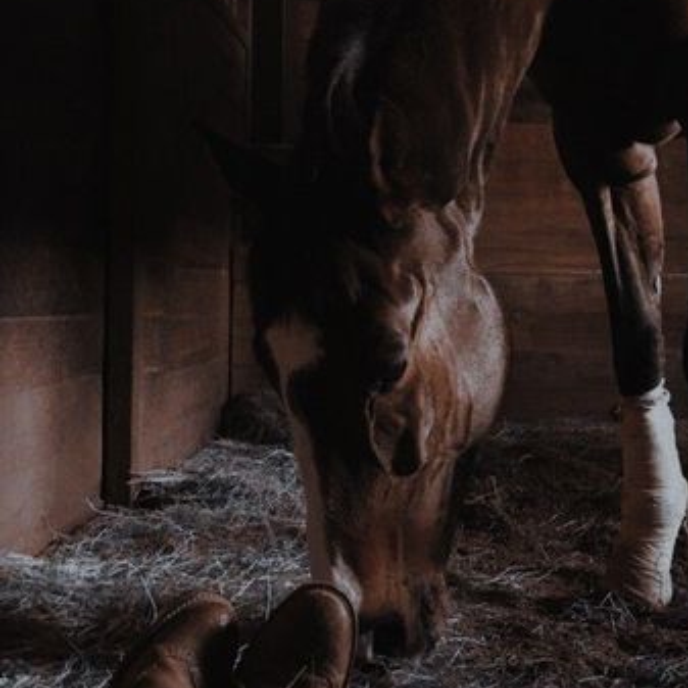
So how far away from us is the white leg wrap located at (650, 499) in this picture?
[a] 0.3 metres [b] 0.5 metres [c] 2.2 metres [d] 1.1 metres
[c]
